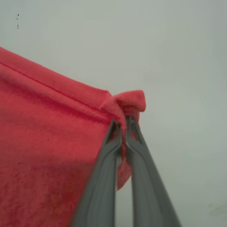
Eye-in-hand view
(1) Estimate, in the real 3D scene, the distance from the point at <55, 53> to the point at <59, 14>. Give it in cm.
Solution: 10.0 centimeters or so.
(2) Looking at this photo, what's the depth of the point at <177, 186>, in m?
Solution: That's 0.428 meters.
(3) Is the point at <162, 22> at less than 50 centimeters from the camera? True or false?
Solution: True.
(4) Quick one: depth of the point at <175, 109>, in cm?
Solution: It's 37.8 centimeters away.
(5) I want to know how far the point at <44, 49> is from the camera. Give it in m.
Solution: The depth is 0.396 meters.
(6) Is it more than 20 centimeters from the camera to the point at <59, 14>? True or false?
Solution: True.
